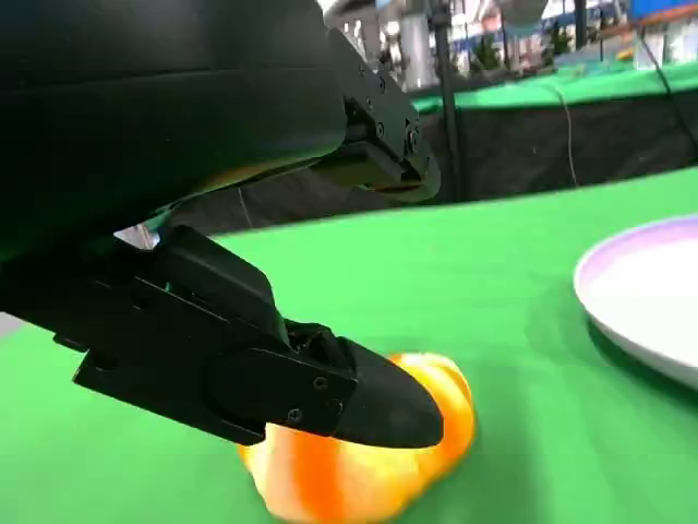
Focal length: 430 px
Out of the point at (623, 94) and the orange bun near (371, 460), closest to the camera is the orange bun near (371, 460).
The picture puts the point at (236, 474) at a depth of two hundred twelve millimetres.
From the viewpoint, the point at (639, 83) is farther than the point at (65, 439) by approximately five hundred fifty-eight millimetres.
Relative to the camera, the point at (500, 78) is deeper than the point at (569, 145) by one hundred ninety-three millimetres.
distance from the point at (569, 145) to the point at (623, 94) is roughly one hundred thirty-two millimetres
